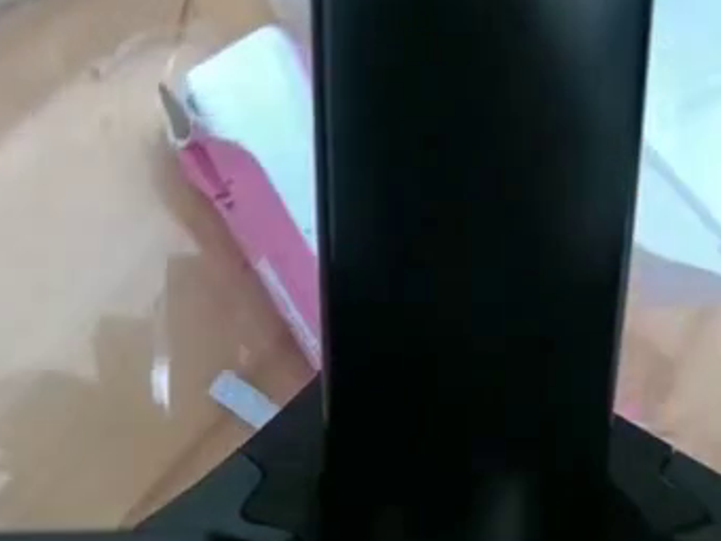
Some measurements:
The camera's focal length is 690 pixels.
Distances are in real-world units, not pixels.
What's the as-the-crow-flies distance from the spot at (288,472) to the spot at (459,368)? Straight line: 21 mm.
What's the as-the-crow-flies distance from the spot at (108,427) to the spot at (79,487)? Straight line: 16 mm.
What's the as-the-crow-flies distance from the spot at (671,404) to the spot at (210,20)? Straight line: 228 mm.
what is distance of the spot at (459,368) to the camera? Its depth is about 64 mm.
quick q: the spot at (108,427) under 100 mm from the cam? no
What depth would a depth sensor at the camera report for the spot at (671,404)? Around 274 mm.
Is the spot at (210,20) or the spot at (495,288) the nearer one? The spot at (495,288) is closest.
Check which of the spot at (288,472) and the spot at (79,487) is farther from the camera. That's the spot at (79,487).
